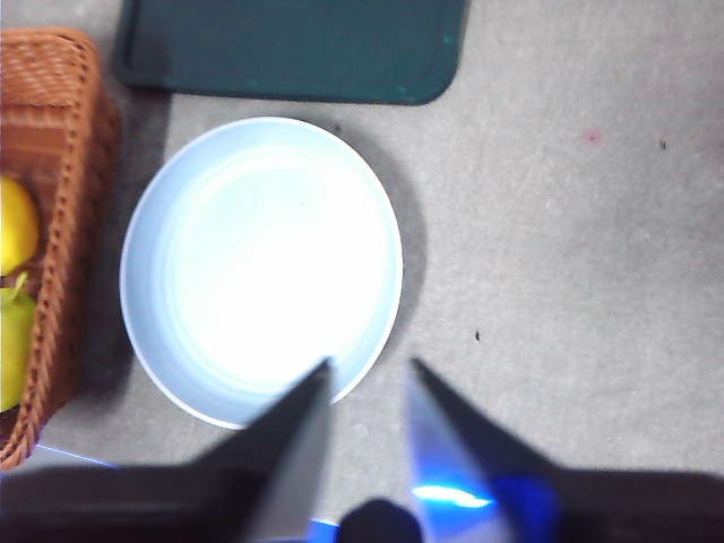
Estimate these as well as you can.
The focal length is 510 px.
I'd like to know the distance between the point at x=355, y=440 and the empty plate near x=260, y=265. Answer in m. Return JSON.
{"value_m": 0.132}
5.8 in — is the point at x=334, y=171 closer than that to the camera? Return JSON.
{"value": false}
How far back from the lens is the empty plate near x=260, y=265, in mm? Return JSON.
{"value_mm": 350}
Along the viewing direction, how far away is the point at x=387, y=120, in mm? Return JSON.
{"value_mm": 333}
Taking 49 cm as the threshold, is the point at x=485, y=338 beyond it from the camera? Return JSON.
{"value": false}
